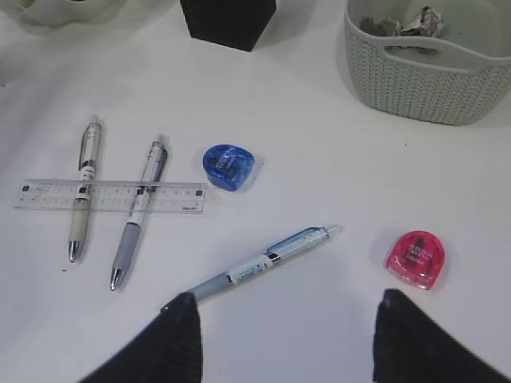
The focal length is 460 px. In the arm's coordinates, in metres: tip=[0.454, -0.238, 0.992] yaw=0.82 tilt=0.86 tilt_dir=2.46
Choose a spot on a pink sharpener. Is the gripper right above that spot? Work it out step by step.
Pink sharpener: pixel (418, 258)
Where the gripper would land: (305, 375)
Gap right in the picture ≈ 0.085 m
Gap up in the picture ≈ 0.078 m
Picture right, in the arm's axes = (cos(yaw), sin(yaw)) = (cos(0.82), sin(0.82)) = (0.682, 0.731)
Picture up, in the arm's axes = (-sin(yaw), cos(yaw)) = (-0.731, 0.682)
Move = gap right × picture right + gap up × picture up = 0.085 × (0.682, 0.731) + 0.078 × (-0.731, 0.682) = (0.001, 0.115) m
New position = tip + move = (0.454, -0.238) + (0.001, 0.115) = (0.455, -0.123) m
Length of the move = √(0.001² + 0.115²) = 0.115 m
Lined up (within 0.02 m)? 0.115 ≥ 0.02, so no
